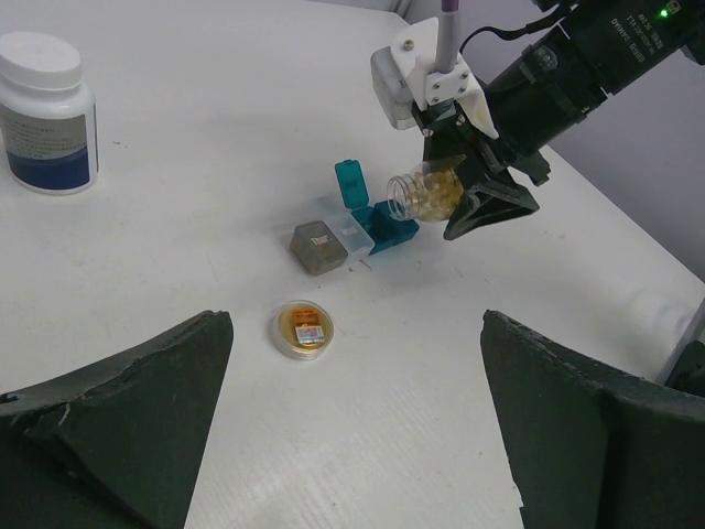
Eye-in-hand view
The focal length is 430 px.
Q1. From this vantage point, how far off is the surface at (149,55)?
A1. Relative to the camera, the surface at (149,55) sits at a depth of 42.8 cm.

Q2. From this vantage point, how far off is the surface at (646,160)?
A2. Relative to the camera, the surface at (646,160) sits at a depth of 63.8 cm.

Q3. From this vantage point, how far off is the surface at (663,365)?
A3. Relative to the camera, the surface at (663,365) sits at a depth of 43.3 cm.

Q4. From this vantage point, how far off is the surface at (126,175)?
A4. Relative to the camera, the surface at (126,175) sits at a depth of 31.9 cm.

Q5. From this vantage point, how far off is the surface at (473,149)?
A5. Relative to the camera, the surface at (473,149) sits at a depth of 27.0 cm.

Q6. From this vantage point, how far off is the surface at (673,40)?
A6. Relative to the camera, the surface at (673,40) sits at a depth of 23.3 cm.

